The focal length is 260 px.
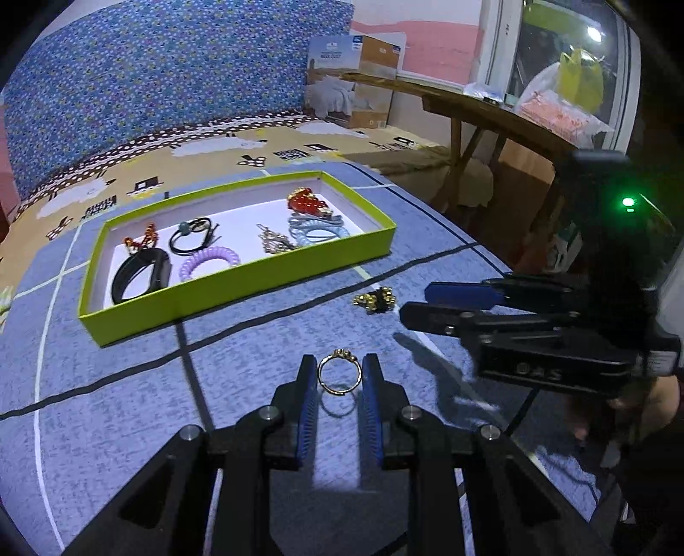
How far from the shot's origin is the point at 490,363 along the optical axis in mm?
93

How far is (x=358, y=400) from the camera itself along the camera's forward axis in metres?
0.148

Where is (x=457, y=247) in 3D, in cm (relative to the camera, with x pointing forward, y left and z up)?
(28.4, -14.0, 5.5)

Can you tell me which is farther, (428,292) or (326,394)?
(428,292)

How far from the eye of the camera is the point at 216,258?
0.713 ft

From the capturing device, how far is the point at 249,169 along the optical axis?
569 millimetres

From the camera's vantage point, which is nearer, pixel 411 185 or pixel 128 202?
pixel 128 202

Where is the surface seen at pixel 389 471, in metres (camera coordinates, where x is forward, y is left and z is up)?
(0.117, -0.027, -0.096)

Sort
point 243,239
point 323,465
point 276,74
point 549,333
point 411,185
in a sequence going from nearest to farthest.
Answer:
point 549,333 → point 323,465 → point 243,239 → point 411,185 → point 276,74

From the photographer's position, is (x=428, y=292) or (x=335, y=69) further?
(x=335, y=69)

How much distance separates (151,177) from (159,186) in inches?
4.46

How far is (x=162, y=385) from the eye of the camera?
131mm

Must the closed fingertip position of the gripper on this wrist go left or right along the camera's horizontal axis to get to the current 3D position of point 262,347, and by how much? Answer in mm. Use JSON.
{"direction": "left", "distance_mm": 48}

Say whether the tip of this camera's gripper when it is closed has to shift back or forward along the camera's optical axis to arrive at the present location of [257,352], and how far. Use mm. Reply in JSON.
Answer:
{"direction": "forward", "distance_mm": 29}

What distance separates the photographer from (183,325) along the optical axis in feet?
0.540

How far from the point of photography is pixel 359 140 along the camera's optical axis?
0.927 metres

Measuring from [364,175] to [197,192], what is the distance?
10.52 inches

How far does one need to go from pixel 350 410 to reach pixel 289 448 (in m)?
0.080

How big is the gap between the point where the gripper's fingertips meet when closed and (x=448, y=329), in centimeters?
6.4

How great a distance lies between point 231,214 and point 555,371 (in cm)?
31.5

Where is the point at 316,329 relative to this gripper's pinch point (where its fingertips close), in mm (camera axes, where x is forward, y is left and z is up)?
(49, 15, 10)

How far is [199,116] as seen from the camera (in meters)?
0.943

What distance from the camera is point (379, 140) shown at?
0.961m

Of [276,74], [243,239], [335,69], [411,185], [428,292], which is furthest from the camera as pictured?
[276,74]

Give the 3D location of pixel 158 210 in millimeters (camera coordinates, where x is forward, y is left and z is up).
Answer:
(231, 199, 93)

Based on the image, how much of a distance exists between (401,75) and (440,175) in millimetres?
858

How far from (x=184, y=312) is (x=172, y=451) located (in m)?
0.131
